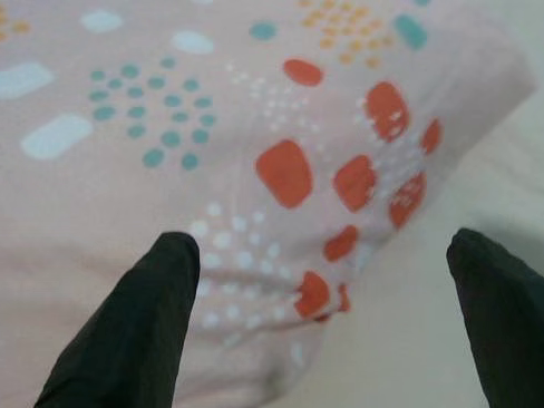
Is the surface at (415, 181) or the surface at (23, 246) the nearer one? The surface at (23, 246).
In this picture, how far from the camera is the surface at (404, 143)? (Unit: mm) 257 millimeters.
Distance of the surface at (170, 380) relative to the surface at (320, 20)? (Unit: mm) 224 millimeters.
